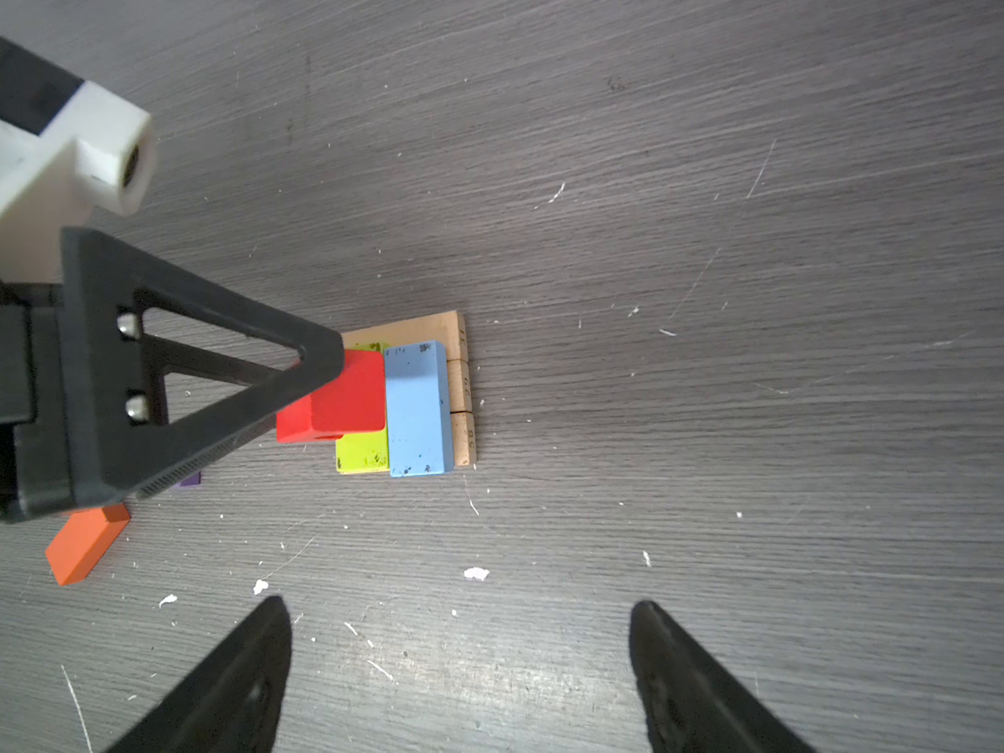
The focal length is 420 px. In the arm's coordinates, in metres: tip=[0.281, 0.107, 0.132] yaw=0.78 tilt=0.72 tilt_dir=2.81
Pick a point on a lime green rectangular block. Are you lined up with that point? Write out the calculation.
Lime green rectangular block: pixel (362, 450)
Going straight down, the gripper lands at: (549, 527)
Error right in the picture ~ -0.086 m
Error up in the picture ~ 0.035 m
Picture right, in the arm's axes = (cos(yaw), sin(yaw)) = (cos(0.78), sin(0.78)) = (0.711, 0.703)
Picture up, in the arm's axes = (-sin(yaw), cos(yaw)) = (-0.703, 0.711)
Move = error right * picture right + error up * picture up = -0.086 * (0.711, 0.703) + 0.035 * (-0.703, 0.711) = (-0.086, -0.036) m
New position = tip + move = (0.281, 0.107) + (-0.086, -0.036) = (0.195, 0.071) m
Distance to move = sqrt((-0.086)**2 + (-0.036)**2) = 0.093 m
Lined up (within 0.02 m)? 0.093 >= 0.02, so no
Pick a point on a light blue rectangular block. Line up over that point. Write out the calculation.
Light blue rectangular block: pixel (416, 364)
Going straight down, the gripper lands at: (549, 527)
Error right in the picture ~ -0.056 m
Error up in the picture ~ 0.074 m
Picture right, in the arm's axes = (cos(yaw), sin(yaw)) = (cos(0.78), sin(0.78)) = (0.711, 0.703)
Picture up, in the arm's axes = (-sin(yaw), cos(yaw)) = (-0.703, 0.711)
Move = error right * picture right + error up * picture up = -0.056 * (0.711, 0.703) + 0.074 * (-0.703, 0.711) = (-0.092, 0.013) m
New position = tip + move = (0.281, 0.107) + (-0.092, 0.013) = (0.189, 0.120) m
Distance to move = sqrt((-0.092)**2 + 0.013**2) = 0.093 m
Lined up already (within 0.02 m)? 0.093 >= 0.02, so no
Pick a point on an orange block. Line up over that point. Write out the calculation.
Orange block: pixel (81, 542)
Going straight down, the gripper lands at: (549, 527)
Error right in the picture ~ -0.317 m
Error up in the picture ~ -0.024 m
Picture right, in the arm's axes = (cos(yaw), sin(yaw)) = (cos(0.78), sin(0.78)) = (0.711, 0.703)
Picture up, in the arm's axes = (-sin(yaw), cos(yaw)) = (-0.703, 0.711)
Move = error right * picture right + error up * picture up = -0.317 * (0.711, 0.703) + (-0.024) * (-0.703, 0.711) = (-0.209, -0.240) m
New position = tip + move = (0.281, 0.107) + (-0.209, -0.240) = (0.072, -0.133) m
Distance to move = sqrt((-0.209)**2 + (-0.240)**2) = 0.318 m
Lined up already (within 0.02 m)? 0.318 >= 0.02, so no
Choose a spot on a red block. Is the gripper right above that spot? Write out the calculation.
Red block: pixel (341, 409)
Going straight down, the gripper lands at: (549, 527)
Error right in the picture ~ -0.059 m
Error up in the picture ~ 0.048 m
Picture right, in the arm's axes = (cos(yaw), sin(yaw)) = (cos(0.78), sin(0.78)) = (0.711, 0.703)
Picture up, in the arm's axes = (-sin(yaw), cos(yaw)) = (-0.703, 0.711)
Move = error right * picture right + error up * picture up = -0.059 * (0.711, 0.703) + 0.048 * (-0.703, 0.711) = (-0.076, -0.007) m
New position = tip + move = (0.281, 0.107) + (-0.076, -0.007) = (0.205, 0.100) m
Distance to move = sqrt((-0.076)**2 + (-0.007)**2) = 0.076 m
Lined up (within 0.02 m)? 0.076 >= 0.02, so no
